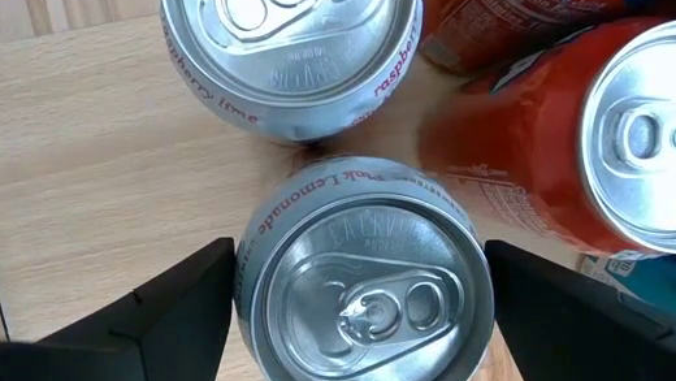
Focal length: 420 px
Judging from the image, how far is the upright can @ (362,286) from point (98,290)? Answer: roughly 17.6 cm
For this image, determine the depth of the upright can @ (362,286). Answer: Its depth is about 9.2 cm.
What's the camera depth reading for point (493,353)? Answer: Estimated at 27.6 cm.
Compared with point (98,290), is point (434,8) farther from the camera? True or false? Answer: false
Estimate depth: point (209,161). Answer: The camera is 21.0 cm from point (209,161).
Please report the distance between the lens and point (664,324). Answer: The camera is 6.5 cm from point (664,324).
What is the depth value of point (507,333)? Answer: It's about 9.5 cm away.
